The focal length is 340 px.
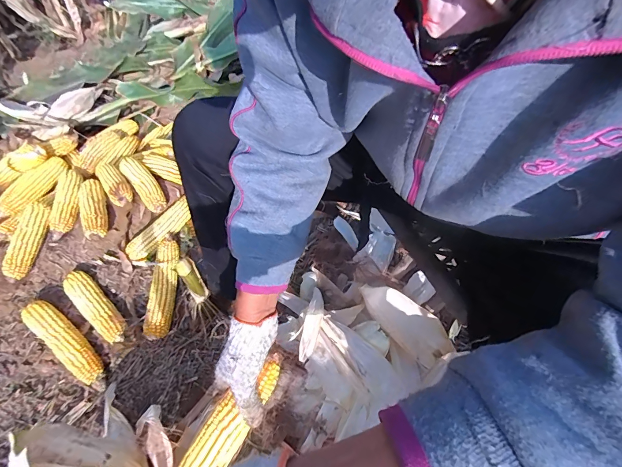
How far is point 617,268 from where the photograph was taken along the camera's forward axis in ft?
0.572

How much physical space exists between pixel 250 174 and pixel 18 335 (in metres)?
0.706

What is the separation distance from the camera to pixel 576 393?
153mm

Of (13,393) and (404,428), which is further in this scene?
(13,393)

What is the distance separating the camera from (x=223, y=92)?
1.143m

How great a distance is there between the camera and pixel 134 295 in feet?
2.488

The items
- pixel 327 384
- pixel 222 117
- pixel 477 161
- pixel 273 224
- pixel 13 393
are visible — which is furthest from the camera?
pixel 13 393

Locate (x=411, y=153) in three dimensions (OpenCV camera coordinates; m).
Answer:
(0.068, -0.054, 0.230)

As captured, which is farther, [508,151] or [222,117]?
[222,117]

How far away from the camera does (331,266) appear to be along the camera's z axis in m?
0.790

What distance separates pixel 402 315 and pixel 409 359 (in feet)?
0.286

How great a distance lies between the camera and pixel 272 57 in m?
0.255

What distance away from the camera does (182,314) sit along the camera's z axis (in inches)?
29.72

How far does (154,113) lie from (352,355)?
114.8cm

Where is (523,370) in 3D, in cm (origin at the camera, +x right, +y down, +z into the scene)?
(10.7, 6.9, 17.1)

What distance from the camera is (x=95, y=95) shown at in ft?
3.858

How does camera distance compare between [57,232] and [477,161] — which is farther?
[57,232]

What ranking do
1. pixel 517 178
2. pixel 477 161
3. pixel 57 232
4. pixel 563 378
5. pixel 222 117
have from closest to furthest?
pixel 563 378 < pixel 517 178 < pixel 477 161 < pixel 222 117 < pixel 57 232

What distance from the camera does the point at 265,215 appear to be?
38.0cm

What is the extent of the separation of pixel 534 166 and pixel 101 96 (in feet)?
4.658

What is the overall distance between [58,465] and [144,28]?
159.2 cm

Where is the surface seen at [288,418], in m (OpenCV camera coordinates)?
(-0.040, 0.328, 0.604)

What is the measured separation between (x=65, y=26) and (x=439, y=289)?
239.5cm
